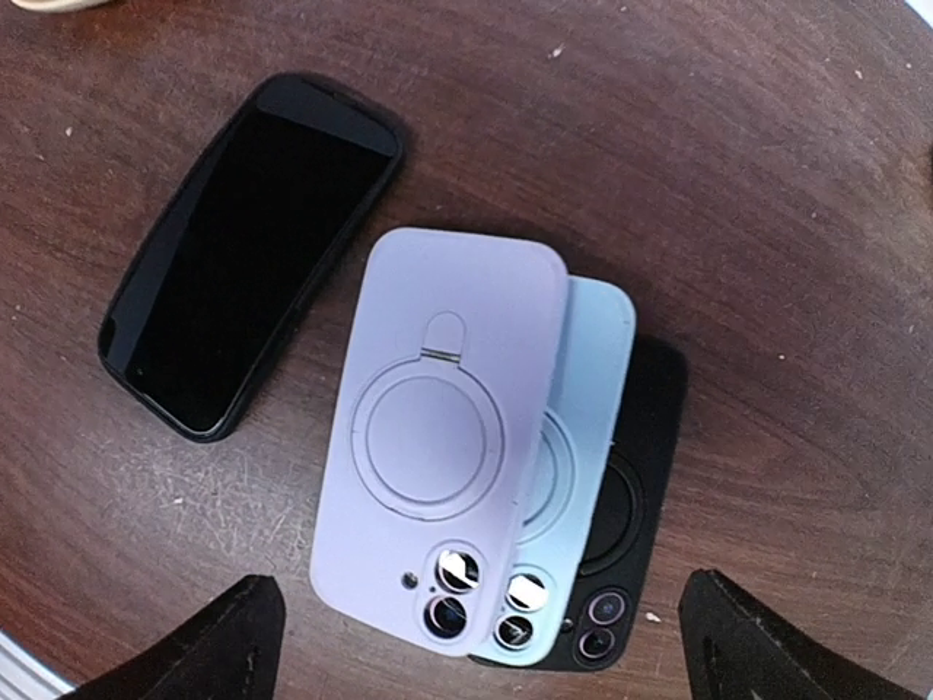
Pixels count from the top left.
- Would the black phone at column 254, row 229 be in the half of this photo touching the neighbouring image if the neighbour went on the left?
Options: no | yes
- yes
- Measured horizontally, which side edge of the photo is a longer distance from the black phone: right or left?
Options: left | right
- right
